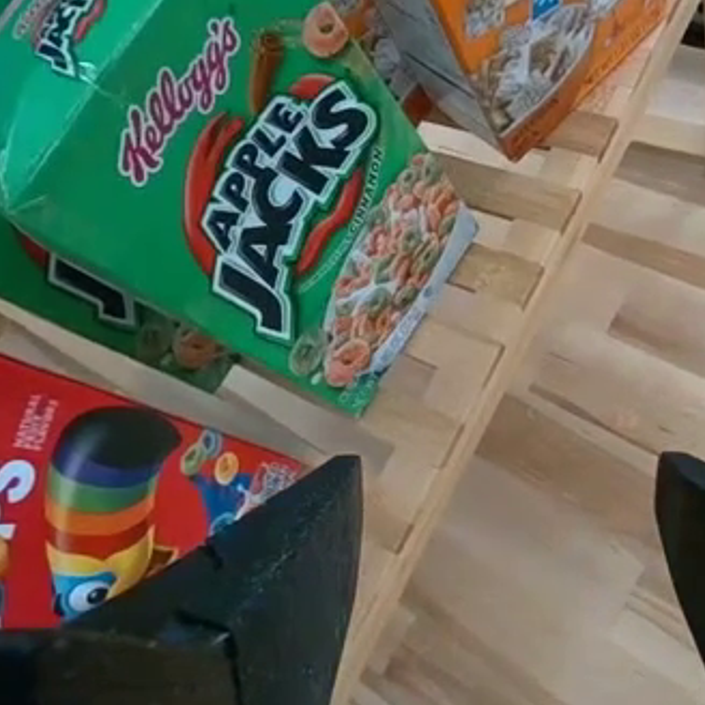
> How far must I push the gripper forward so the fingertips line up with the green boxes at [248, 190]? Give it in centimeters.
About 5.8 cm.
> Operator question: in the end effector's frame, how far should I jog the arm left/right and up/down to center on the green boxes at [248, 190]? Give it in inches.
Left: 2.2 in, up: 1.5 in.
